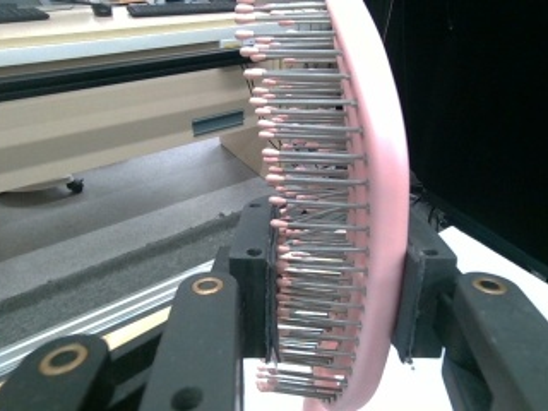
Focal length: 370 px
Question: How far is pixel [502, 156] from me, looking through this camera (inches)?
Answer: approximately 44.2 in

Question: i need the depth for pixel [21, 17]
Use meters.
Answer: approximately 1.137 m

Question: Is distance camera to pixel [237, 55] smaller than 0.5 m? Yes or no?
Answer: no

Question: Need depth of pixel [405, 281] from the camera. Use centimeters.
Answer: approximately 7.9 cm

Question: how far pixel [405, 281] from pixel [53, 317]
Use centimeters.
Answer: approximately 133.8 cm

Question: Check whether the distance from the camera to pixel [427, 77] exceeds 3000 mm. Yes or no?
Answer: no

